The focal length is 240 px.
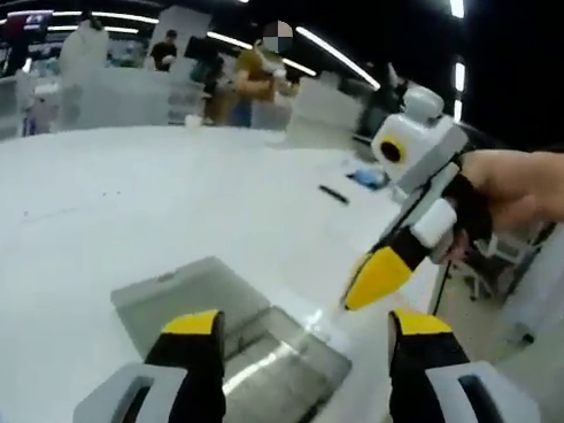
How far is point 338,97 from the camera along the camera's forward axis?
128.9 centimetres

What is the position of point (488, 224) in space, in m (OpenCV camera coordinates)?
(0.187, 0.013, 0.162)

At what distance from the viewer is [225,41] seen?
339.3 cm

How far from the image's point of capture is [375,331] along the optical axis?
319mm

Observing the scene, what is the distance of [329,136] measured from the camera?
1.419 metres

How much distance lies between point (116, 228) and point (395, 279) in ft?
1.392

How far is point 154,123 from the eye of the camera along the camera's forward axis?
1030mm

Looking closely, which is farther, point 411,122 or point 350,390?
point 350,390

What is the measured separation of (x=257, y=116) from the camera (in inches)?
58.94

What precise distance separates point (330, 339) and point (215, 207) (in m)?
0.353

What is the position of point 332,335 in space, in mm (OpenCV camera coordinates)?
(67, 172, 303)

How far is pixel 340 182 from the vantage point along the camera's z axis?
3.028ft

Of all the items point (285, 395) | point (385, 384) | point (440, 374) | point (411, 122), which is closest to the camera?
point (440, 374)

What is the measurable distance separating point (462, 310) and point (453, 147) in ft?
7.021

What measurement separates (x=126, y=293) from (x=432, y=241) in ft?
1.013

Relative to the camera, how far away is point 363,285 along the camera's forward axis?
14.6 cm

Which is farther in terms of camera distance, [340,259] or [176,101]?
[176,101]

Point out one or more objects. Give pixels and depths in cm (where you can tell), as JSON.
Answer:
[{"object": "person", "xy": [256, 69]}, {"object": "box", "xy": [257, 361], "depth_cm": 24.1}]
